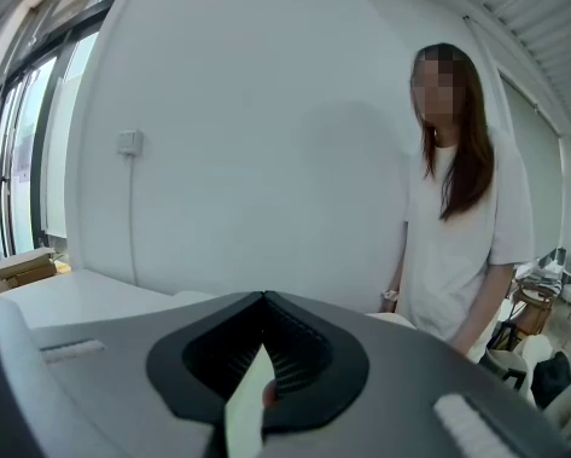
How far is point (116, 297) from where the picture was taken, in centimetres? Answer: I'd say 43.3 cm.
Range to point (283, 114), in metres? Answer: It's about 0.506 m away.
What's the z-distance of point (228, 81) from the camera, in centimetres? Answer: Around 46.4 cm.
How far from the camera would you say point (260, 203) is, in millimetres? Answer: 550 mm.
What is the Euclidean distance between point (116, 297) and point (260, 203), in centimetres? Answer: Roughly 56.4 cm.
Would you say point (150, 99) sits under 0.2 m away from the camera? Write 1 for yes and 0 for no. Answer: 0
